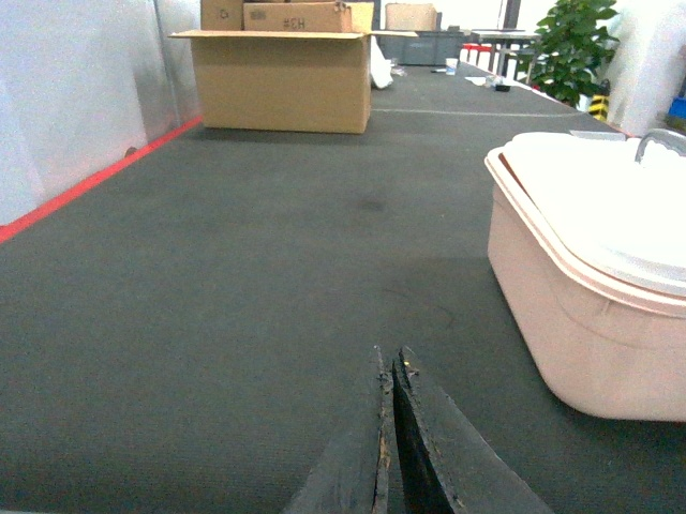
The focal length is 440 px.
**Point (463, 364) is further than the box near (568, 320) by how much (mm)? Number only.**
88

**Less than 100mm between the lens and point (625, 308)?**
no

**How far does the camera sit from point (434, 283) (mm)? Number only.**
536

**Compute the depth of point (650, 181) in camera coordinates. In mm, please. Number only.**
381

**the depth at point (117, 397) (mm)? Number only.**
377

